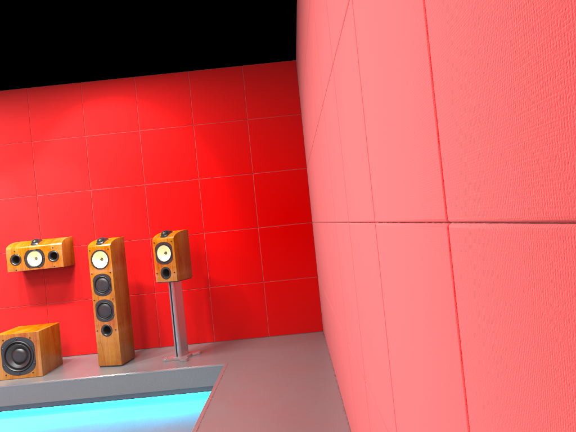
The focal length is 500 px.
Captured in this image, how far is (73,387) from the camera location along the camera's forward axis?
12.4 ft

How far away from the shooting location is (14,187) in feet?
15.1

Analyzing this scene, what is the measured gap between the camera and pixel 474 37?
0.44m

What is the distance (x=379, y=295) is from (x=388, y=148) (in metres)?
0.39

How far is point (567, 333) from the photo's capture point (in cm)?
33

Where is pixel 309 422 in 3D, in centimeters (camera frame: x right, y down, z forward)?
(11, 105, 253)

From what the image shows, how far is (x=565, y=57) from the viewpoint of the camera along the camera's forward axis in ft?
0.99

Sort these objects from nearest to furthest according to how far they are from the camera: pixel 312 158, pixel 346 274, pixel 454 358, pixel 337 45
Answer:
pixel 454 358 → pixel 337 45 → pixel 346 274 → pixel 312 158

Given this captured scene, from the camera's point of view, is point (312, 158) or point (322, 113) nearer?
point (322, 113)

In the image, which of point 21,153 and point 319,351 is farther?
point 21,153

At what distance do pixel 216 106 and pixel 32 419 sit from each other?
295 cm

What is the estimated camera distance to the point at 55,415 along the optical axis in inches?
147

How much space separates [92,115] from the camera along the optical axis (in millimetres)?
4597

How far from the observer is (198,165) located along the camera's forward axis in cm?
458

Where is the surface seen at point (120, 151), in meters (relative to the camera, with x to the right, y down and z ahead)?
(-1.54, -0.60, 4.59)

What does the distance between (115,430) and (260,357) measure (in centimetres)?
113

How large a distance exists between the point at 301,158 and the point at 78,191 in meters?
2.08

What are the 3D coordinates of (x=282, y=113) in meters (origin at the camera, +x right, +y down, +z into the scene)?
(-0.05, -0.94, 4.58)

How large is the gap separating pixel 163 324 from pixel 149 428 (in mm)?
1343

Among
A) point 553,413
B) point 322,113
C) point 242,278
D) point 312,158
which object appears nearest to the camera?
point 553,413

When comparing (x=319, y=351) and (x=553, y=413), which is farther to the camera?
(x=319, y=351)

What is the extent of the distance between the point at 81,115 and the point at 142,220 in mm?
1128

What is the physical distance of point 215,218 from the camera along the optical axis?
4.57m
